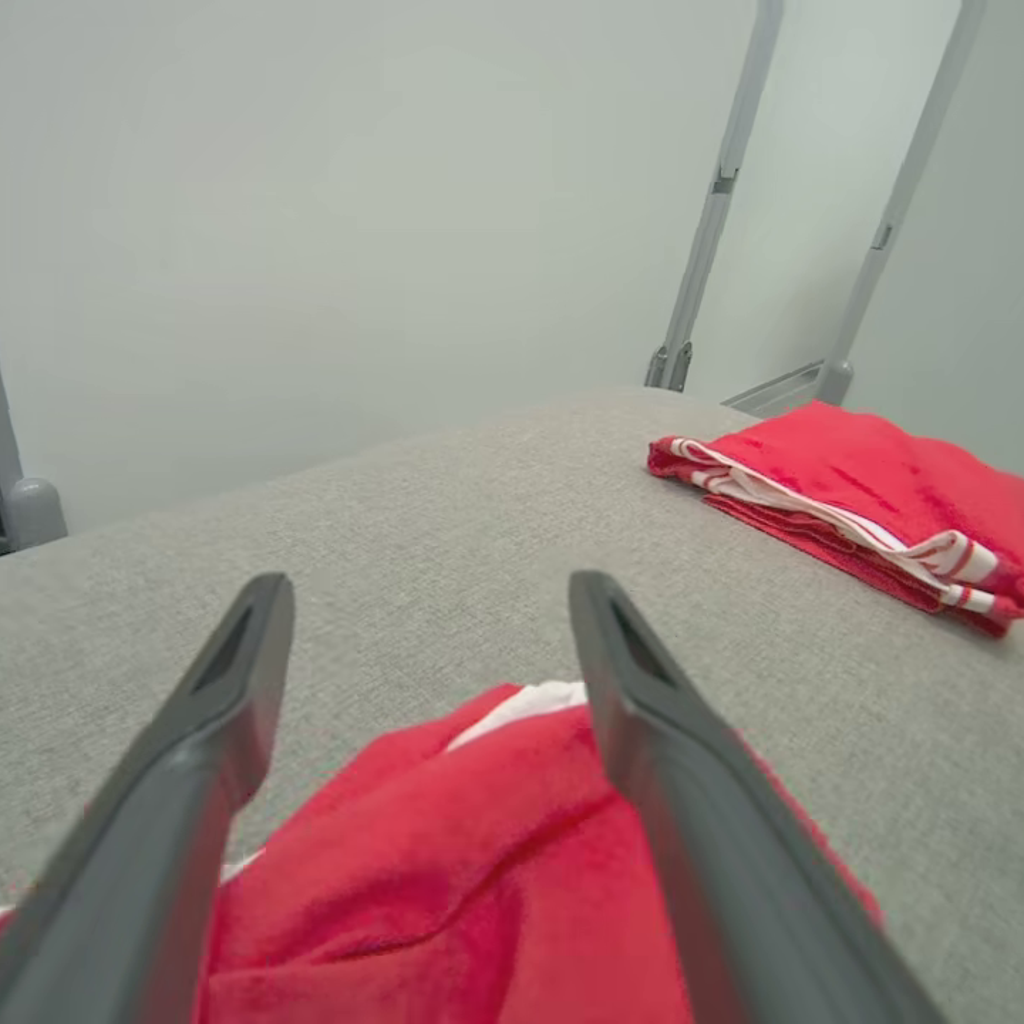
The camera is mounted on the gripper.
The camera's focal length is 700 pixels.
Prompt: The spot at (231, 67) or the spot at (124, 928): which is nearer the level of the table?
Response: spot at (124, 928)

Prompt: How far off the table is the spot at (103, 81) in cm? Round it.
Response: 14

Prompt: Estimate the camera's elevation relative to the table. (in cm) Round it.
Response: 19

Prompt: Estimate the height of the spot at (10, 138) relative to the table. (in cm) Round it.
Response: 10

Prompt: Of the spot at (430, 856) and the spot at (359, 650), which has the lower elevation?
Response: spot at (359, 650)

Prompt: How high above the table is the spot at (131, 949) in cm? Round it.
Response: 13

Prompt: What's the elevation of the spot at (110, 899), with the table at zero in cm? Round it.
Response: 13

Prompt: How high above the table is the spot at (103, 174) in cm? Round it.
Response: 8

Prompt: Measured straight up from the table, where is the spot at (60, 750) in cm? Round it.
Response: 0

